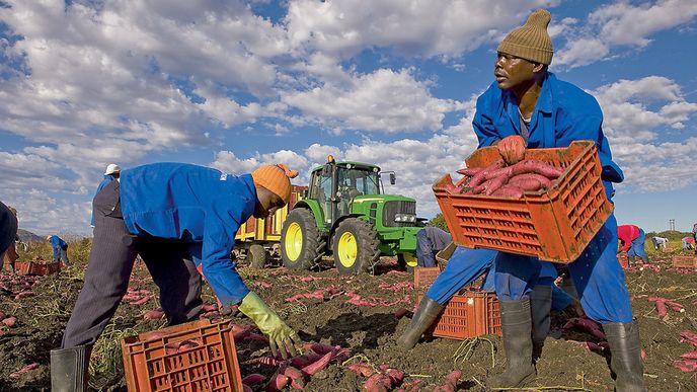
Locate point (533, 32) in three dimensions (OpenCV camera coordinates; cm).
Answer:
(97, -86, 262)

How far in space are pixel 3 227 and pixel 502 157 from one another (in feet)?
8.38

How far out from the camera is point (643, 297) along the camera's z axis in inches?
224

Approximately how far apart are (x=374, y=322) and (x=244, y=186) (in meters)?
2.34

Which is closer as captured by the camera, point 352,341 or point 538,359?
point 538,359

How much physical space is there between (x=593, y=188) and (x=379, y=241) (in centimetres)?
692

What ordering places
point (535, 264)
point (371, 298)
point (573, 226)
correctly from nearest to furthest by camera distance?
point (573, 226), point (535, 264), point (371, 298)

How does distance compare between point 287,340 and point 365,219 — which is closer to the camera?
point 287,340

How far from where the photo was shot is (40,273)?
9805 mm

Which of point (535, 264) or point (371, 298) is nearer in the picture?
point (535, 264)

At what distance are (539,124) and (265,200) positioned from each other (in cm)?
159

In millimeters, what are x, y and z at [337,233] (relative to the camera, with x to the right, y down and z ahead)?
(-214, 753, 10008)

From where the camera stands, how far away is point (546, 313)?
3.42 m

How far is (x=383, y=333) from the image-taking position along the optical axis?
13.6 feet

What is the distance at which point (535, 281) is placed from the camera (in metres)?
2.96

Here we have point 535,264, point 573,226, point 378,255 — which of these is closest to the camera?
point 573,226

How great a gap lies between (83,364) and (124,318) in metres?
2.76

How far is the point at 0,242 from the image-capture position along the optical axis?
247 centimetres

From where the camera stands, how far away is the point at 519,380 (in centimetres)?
283

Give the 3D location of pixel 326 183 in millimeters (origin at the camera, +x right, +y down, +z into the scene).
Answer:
(-472, -264, 10805)

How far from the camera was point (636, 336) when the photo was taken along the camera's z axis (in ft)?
8.38

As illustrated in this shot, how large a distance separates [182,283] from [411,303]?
314 centimetres

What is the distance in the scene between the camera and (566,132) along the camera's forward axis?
8.69ft
